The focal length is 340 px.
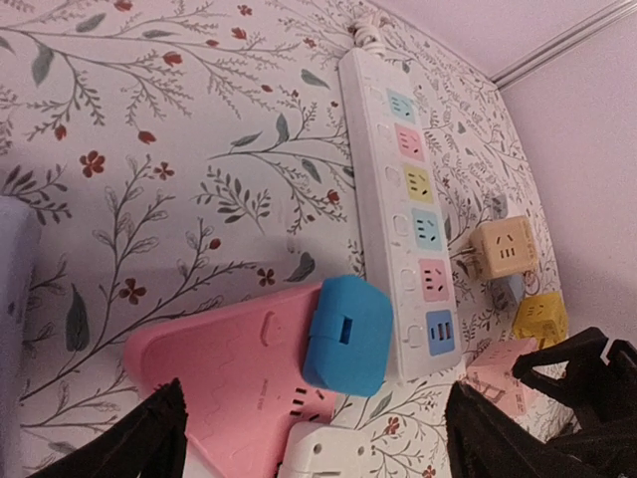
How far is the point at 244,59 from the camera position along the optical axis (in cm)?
25.5

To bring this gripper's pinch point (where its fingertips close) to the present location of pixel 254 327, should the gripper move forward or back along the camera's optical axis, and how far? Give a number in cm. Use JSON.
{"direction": "forward", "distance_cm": 6.0}

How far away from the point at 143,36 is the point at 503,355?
42.1 cm

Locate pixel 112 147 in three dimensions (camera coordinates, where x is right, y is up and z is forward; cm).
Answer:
(-12.3, 5.3, 17.7)

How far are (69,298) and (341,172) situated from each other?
0.22 m

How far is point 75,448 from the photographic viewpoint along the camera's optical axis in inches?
4.70

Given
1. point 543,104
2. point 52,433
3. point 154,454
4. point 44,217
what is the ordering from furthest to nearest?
point 543,104, point 44,217, point 52,433, point 154,454

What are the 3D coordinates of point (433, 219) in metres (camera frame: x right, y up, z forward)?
(0.101, 0.013, 0.278)

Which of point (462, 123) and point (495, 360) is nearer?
point (495, 360)

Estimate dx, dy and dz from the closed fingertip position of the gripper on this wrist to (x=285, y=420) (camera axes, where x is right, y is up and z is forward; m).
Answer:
(-0.016, -0.042, 0.059)

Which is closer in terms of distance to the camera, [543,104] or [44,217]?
[44,217]

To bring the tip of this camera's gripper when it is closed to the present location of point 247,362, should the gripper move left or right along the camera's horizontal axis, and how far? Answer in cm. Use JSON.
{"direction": "left", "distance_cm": 3.2}

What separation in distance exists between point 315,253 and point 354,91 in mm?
155

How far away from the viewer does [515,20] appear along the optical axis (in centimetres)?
48.8

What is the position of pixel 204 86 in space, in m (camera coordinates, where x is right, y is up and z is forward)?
(-0.082, 0.109, 0.226)

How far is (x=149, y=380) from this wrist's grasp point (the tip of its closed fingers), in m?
0.07

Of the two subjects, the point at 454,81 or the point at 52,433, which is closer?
the point at 52,433

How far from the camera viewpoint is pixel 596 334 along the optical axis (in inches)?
7.51

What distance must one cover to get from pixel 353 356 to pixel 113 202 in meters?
0.16

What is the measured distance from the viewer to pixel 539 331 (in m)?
0.34

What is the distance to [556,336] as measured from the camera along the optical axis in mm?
328

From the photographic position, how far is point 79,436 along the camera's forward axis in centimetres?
12.3

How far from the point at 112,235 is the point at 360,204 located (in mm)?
183

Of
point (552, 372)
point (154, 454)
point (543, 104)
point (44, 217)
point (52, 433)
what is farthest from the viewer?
point (543, 104)

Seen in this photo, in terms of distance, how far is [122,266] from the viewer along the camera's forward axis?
0.541 feet

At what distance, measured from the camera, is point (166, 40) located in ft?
0.71

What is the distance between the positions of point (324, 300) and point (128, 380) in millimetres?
115
